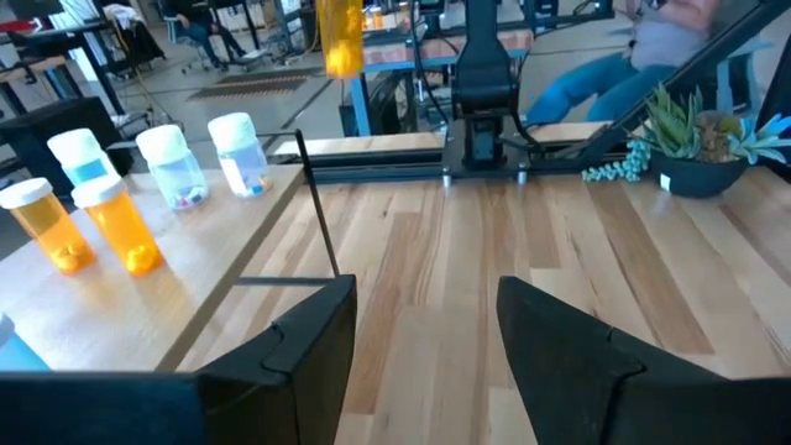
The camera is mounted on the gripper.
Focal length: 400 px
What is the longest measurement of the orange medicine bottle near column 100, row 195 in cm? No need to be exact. 7cm
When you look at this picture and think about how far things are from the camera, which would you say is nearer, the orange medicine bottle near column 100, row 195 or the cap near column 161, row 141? the orange medicine bottle
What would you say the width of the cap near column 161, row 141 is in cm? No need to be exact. 3cm
